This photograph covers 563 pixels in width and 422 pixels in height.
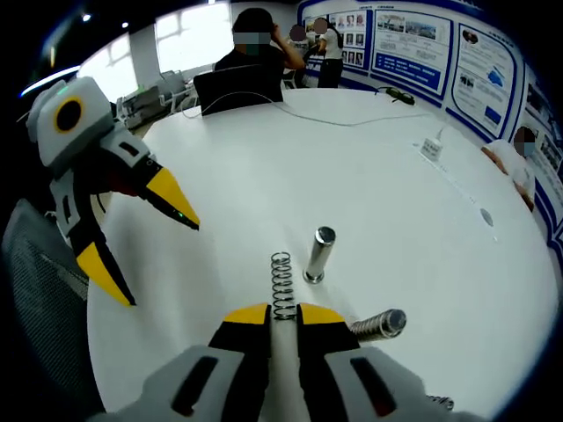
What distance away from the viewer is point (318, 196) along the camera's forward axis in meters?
0.200

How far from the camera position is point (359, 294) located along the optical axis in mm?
130

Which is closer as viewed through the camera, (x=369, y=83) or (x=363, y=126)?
(x=363, y=126)

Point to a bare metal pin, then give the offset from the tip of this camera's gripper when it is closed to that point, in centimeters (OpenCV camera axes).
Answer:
[318, 253], offset (1.6, -4.1, -2.1)

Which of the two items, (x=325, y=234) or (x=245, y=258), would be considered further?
(x=245, y=258)

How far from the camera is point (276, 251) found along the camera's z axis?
15.7cm

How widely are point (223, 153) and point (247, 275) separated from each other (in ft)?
0.662

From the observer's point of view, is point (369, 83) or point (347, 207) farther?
point (369, 83)

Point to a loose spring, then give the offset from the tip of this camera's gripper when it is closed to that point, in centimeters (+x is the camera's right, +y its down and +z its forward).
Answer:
[281, 281], offset (-0.6, -1.1, 1.4)

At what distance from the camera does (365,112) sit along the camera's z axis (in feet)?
1.325

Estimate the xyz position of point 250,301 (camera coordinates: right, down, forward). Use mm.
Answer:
(-26, 63, 129)

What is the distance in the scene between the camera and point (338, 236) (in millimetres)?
166

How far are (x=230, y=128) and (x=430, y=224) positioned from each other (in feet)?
1.220

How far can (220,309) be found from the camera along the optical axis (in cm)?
12.4

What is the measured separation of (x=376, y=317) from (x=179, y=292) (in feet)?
0.484

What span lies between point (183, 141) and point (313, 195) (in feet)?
0.967

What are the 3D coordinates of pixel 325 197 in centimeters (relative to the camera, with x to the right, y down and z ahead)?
(4.5, -2.2, 19.9)

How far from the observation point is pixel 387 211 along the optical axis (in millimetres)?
184

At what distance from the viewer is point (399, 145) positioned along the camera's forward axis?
0.956ft
